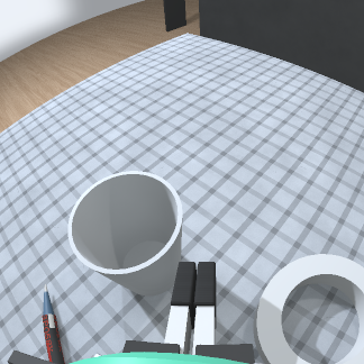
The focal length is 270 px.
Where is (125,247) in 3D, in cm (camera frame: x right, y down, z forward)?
(-5.3, 6.0, 24.0)

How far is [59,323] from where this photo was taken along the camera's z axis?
0.207 metres

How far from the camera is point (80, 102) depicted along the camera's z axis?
0.440 metres

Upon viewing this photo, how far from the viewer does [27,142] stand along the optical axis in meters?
0.387

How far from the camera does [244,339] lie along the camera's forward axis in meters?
0.185

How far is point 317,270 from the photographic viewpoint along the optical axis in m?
0.189

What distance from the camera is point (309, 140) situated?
1.054 ft

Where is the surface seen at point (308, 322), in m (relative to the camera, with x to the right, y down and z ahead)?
(0.100, 0.117, 0.184)

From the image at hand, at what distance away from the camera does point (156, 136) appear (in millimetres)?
354

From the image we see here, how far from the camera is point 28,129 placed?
410 millimetres

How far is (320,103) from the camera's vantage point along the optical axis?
372 mm
